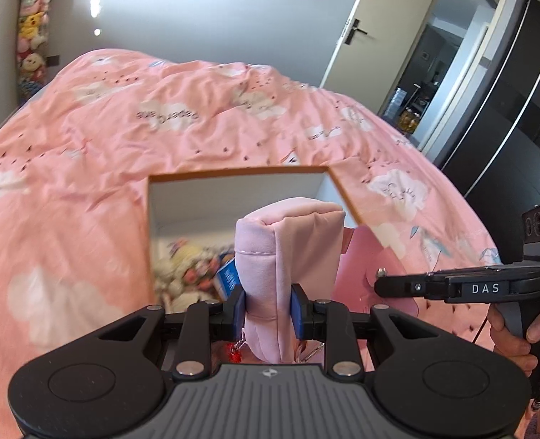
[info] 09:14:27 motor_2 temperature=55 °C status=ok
Please report the distance between the lens and the open box at pixel 232,174. Report lengths in centimetres. Answer in a sentence.
From the lens, the open box at pixel 232,174 is about 40.4 cm away.
Give me the depth of the pink bedspread at pixel 125,138. Report lengths in centimetres. Answer in a sentence.
From the viewpoint of this photo, the pink bedspread at pixel 125,138 is 52.9 cm away.
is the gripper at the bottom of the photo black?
yes, it's black.
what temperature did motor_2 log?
55 °c
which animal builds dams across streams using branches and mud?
a beaver
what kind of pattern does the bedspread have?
it has a repeated printed pattern of pale, cartoon-like shapes.
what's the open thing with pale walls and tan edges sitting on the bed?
it's an open box with some things inside.
